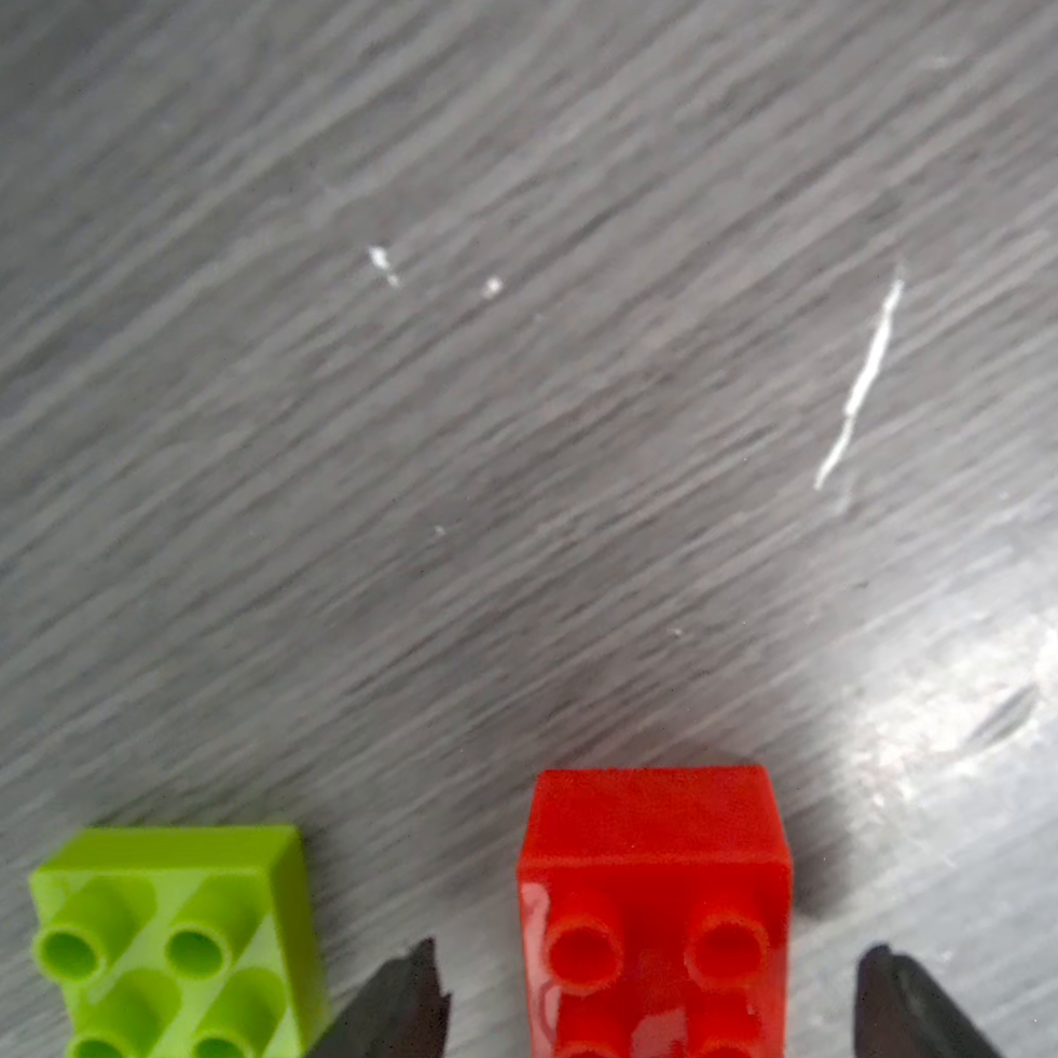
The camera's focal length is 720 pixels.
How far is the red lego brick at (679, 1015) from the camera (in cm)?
8.5
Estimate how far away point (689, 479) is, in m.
0.09
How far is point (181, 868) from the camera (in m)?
0.09
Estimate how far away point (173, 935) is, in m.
0.09
